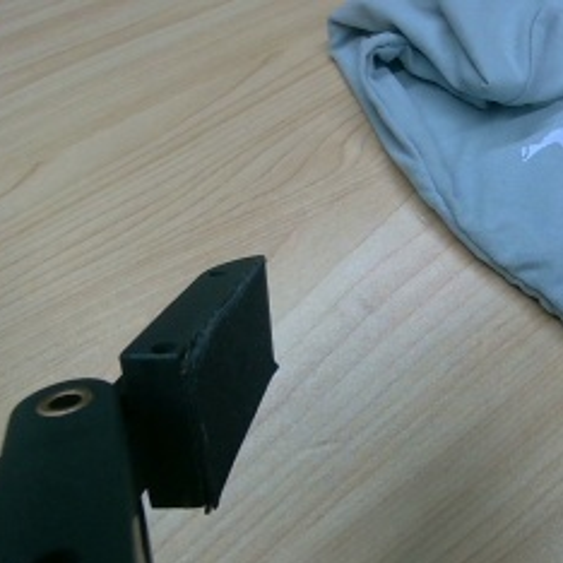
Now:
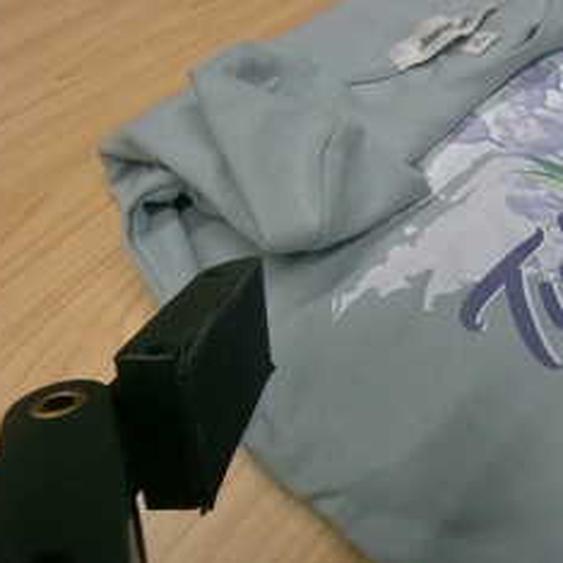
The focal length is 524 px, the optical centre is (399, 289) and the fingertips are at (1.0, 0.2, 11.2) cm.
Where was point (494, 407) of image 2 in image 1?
out of view
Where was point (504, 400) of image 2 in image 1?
out of view
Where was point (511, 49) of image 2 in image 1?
out of view
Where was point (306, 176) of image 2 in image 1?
[515, 43]
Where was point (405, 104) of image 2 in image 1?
out of view
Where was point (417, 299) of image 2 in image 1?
out of view
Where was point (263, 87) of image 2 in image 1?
out of view
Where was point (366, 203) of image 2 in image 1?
[556, 76]
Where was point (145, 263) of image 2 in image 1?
[369, 101]
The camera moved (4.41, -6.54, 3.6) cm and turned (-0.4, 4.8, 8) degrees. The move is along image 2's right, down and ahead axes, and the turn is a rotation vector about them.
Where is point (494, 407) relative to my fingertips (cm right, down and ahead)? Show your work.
Match in image 1: out of view, so can't triangulate
Depth ≈ 15.1 cm
Right of the camera = (x - centre x) * depth / focal length = (494 - 399) * 15.1 / 524 = 2.7 cm
Down from the camera = (y - centre y) * depth / focal length = (407 - 289) * 15.1 / 524 = 3.4 cm
From the fingertips = (right, down, depth) - fingertips = (2.7, 3.4, 15.1) - (1.0, 0.2, 11.2) = (1.7, 3.2, 3.9) cm
Is that point where the fingertips would close? no
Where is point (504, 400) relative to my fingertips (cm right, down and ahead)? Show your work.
Match in image 1: out of view, so can't triangulate
Depth ≈ 15.2 cm
Right of the camera = (x - centre x) * depth / focal length = (504 - 399) * 15.2 / 524 = 3.0 cm
Down from the camera = (y - centre y) * depth / focal length = (400 - 289) * 15.2 / 524 = 3.2 cm
From the fingertips = (right, down, depth) - fingertips = (3.0, 3.2, 15.2) - (1.0, 0.2, 11.2) = (2.0, 3.0, 4.0) cm
Is that point where the fingertips would close? no
